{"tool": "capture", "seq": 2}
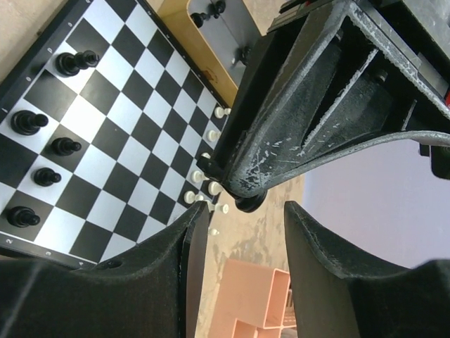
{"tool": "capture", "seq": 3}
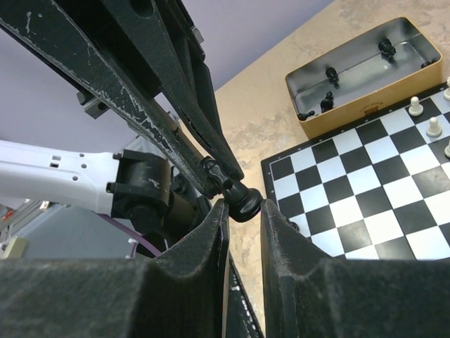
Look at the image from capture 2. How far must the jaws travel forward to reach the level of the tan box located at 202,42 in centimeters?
Around 26.9 cm to go.
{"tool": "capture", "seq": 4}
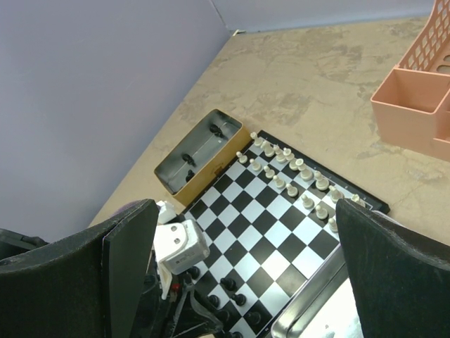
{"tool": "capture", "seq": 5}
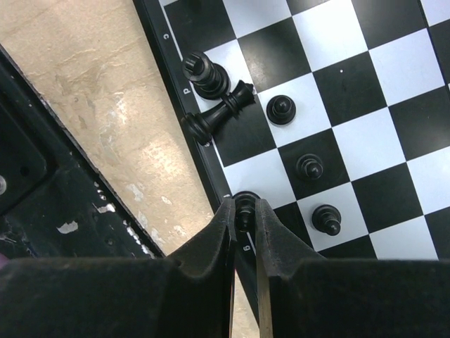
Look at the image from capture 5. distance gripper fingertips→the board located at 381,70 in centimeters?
roughly 10.1 cm
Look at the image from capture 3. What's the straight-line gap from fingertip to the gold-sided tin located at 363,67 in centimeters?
41.2 cm in a straight line.
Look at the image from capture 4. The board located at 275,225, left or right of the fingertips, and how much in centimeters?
Looks like 4.2 cm right.
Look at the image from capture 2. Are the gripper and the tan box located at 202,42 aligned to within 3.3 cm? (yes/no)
no
